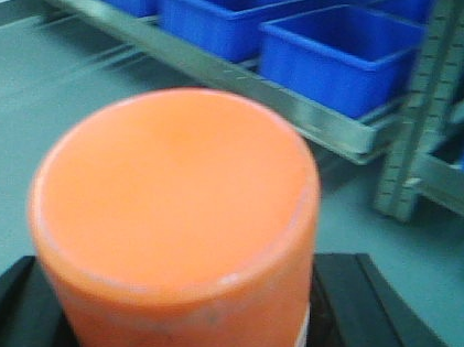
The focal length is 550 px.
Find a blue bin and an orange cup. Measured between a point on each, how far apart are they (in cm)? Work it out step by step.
Blue bin: pixel (345, 56), depth ≈ 133.6 cm
Orange cup: pixel (173, 208), depth ≈ 8.7 cm
Difference in the image plane ≈ 43.9 cm
Depth difference = 133.6 - 8.7 = 124.9 cm
Total distance = √(difference in the image plane² + depth difference²) = √(43.9² + 124.9²) = 132.4 cm
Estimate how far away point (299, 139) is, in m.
0.10
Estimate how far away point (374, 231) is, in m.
1.57
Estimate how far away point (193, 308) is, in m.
0.08
